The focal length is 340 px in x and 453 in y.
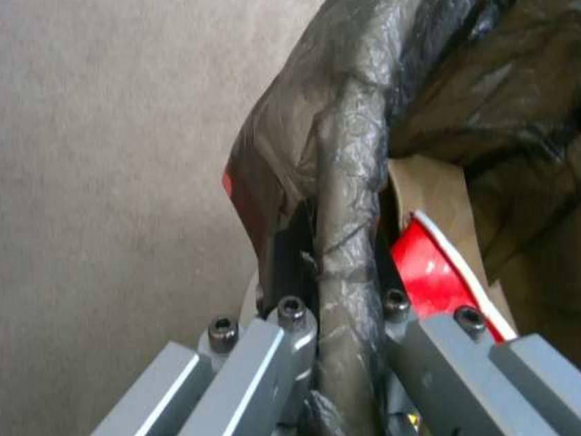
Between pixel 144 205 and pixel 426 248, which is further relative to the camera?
pixel 144 205

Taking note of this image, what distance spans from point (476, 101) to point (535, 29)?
4.0cm

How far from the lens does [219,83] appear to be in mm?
421

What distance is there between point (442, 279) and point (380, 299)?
0.421 feet

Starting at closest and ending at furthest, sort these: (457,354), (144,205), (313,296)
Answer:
(457,354), (313,296), (144,205)

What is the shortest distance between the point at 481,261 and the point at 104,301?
1.069 ft

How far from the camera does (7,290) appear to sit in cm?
29.7

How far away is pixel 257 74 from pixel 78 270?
0.891 feet

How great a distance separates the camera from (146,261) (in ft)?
1.111

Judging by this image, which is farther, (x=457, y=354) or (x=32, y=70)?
(x=32, y=70)

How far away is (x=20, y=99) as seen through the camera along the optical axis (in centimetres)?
34.2

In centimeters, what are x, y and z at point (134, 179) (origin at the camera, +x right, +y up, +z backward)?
(-16.8, 3.1, -35.7)

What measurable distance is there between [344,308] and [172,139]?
0.332 m

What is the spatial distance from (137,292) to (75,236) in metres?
0.074

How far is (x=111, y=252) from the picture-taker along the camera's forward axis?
0.331 m

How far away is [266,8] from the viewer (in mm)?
478

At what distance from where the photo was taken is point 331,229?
0.344 ft

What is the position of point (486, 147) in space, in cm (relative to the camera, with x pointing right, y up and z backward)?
(13.8, 3.7, -24.4)

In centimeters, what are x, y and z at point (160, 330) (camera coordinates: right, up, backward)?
(-12.7, -8.2, -32.5)

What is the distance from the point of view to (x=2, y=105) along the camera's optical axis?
33.6 centimetres

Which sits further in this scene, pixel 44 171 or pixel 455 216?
pixel 44 171

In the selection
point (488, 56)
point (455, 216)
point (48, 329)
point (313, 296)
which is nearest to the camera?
point (313, 296)

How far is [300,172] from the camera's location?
133mm
